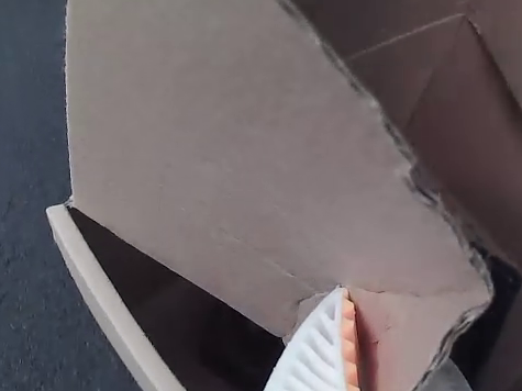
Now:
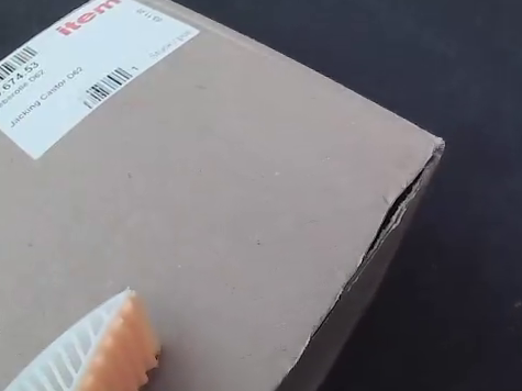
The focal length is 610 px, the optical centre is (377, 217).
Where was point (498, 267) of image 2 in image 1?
out of view
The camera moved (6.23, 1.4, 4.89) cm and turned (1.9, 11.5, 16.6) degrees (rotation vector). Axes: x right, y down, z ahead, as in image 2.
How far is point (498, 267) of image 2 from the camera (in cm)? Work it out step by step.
Match in image 1: out of view, so can't triangulate
Estimated depth ≈ 26.3 cm
